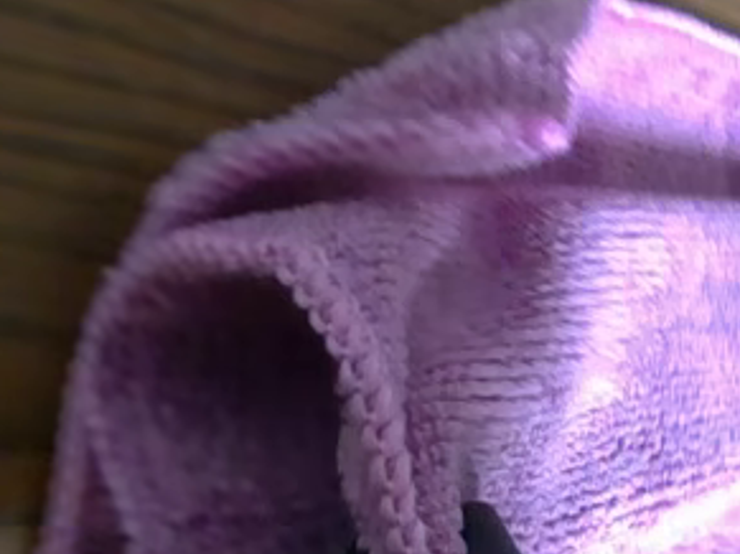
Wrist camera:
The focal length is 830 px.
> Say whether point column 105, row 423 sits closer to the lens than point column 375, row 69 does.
Yes
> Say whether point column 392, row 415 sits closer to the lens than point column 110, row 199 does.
Yes
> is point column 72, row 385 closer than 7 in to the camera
Yes
